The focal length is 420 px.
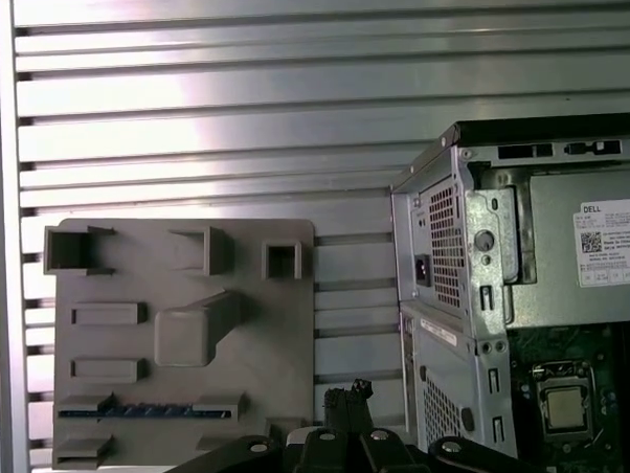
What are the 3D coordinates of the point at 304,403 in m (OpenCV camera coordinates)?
(-0.009, 0.142, 0.348)

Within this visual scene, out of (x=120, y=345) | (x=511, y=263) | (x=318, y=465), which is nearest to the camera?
(x=318, y=465)

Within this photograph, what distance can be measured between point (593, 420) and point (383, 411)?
0.572 feet

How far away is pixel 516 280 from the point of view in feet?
0.628

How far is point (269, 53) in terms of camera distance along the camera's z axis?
1.210ft

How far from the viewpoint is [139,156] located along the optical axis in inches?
14.30

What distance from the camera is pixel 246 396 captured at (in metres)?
0.348

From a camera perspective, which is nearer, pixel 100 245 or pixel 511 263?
pixel 511 263

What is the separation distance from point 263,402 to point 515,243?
0.816 ft

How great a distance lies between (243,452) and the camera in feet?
0.332

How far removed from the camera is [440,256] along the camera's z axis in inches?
10.99

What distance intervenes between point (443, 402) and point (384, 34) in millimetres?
307

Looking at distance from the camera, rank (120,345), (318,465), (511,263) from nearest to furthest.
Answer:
1. (318,465)
2. (511,263)
3. (120,345)

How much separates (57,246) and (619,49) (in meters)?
0.510

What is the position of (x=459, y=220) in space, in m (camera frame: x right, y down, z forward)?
(0.069, -0.008, 0.195)

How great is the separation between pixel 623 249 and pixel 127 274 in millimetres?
348

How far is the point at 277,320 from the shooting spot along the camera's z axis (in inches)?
13.83

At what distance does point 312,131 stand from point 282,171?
0.044 m

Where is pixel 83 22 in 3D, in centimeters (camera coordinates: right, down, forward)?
(-20.6, -19.0, 37.0)

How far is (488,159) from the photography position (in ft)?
0.645

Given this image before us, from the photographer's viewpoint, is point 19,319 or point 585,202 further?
point 19,319

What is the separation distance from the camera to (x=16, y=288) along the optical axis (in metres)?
0.356
